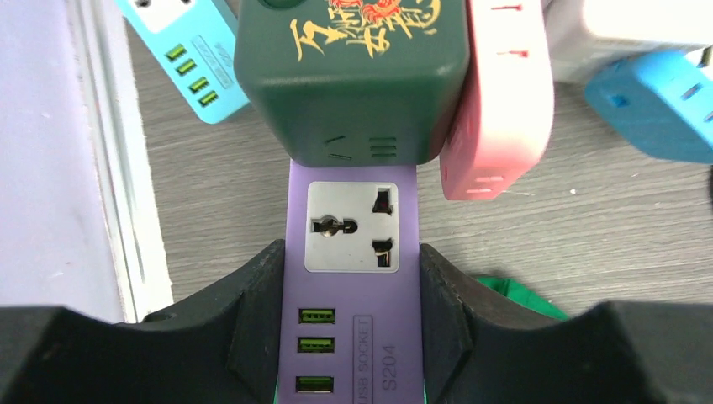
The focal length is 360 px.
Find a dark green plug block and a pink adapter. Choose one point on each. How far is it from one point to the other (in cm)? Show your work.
Dark green plug block: pixel (352, 65), depth ≈ 7.8 cm
Pink adapter: pixel (496, 145), depth ≈ 8.4 cm
Offset across the image ≈ 3.7 cm
Depth offset = 8.4 - 7.8 = 0.6 cm
Straight-line distance = √(offset across the image² + depth offset²) = √(3.7² + 0.6²) = 3.7 cm
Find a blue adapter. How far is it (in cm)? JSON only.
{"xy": [187, 29], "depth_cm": 21.0}
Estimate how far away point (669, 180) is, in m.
0.220
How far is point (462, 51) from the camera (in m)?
0.078
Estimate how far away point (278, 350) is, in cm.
12.6
